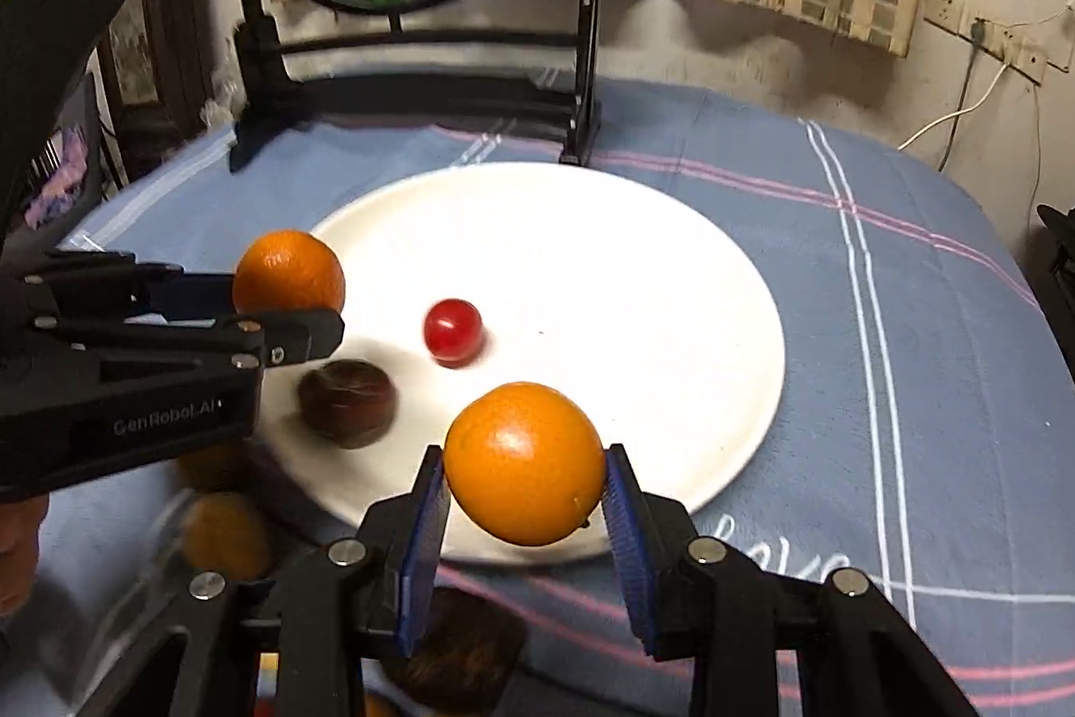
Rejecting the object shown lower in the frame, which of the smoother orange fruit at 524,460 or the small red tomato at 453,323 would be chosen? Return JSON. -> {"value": "the small red tomato"}
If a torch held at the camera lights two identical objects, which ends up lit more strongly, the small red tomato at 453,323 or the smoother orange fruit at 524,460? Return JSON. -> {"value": "the smoother orange fruit"}
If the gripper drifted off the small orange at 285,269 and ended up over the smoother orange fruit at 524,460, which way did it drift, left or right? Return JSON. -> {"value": "right"}
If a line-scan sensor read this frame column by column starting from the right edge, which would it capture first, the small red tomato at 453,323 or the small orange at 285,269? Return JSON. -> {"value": "the small red tomato"}
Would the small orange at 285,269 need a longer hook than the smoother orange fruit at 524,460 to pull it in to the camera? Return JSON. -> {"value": "yes"}
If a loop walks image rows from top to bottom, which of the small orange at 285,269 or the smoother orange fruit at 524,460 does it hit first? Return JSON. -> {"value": "the small orange"}
